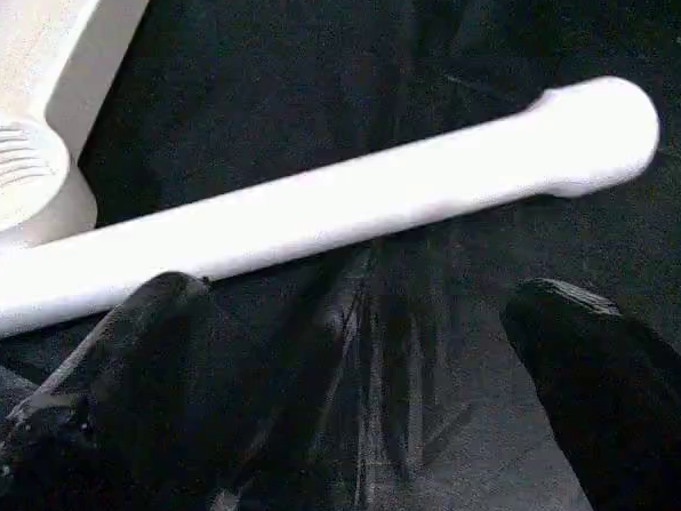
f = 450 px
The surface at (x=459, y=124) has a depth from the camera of 23.4 cm.
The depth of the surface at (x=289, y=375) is 16.4 cm.
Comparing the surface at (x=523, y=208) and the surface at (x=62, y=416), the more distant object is the surface at (x=523, y=208).
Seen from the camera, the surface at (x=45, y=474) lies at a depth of 5.2 cm.
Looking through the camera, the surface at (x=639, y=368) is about 6.7 cm away.
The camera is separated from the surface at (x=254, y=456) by 15.0 cm.
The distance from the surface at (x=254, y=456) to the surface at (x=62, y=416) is 10.5 cm.
